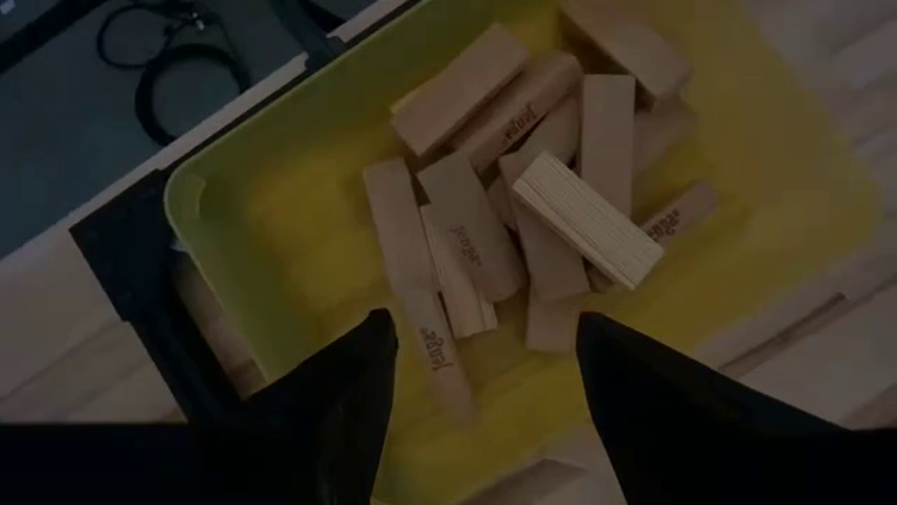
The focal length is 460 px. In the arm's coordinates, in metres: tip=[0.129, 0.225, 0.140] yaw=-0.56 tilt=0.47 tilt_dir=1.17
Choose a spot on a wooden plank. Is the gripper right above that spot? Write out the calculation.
Wooden plank: pixel (468, 307)
Where the gripper would land: (492, 321)
Gap right in the image: about -0.012 m
Gap up in the image: about 0.006 m
Image right, in the arm's axes = (cos(yaw), sin(yaw)) = (cos(-0.56), sin(-0.56)) = (0.847, -0.531)
Image up, in the arm's axes = (-sin(yaw), cos(yaw)) = (0.531, 0.847)
Move = gap right * image right + gap up * image up = -0.012 * (0.847, -0.531) + 0.006 * (0.531, 0.847) = (-0.007, 0.011) m
Goal = tip + move = (0.129, 0.225) + (-0.007, 0.011) = (0.122, 0.236) m
Length of the move = sqrt((-0.007)^2 + 0.011^2) = 0.013 m
Lined up (within 0.02 m)? 0.013 < 0.02, so yes
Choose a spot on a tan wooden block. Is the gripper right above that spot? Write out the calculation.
Tan wooden block: pixel (527, 98)
Where the gripper would land: (492, 321)
Gap right in the image: about 0.019 m
Gap up in the image: about 0.110 m
Image right, in the arm's axes = (cos(yaw), sin(yaw)) = (cos(-0.56), sin(-0.56)) = (0.847, -0.531)
Image up, in the arm's axes = (-sin(yaw), cos(yaw)) = (0.531, 0.847)
Move = gap right * image right + gap up * image up = 0.019 * (0.847, -0.531) + 0.110 * (0.531, 0.847) = (0.075, 0.083) m
Goal = tip + move = (0.129, 0.225) + (0.075, 0.083) = (0.204, 0.308) m
Length of the move = sqrt(0.075^2 + 0.083^2) = 0.112 m
Lined up (within 0.02 m)? 0.112 >= 0.02, so no
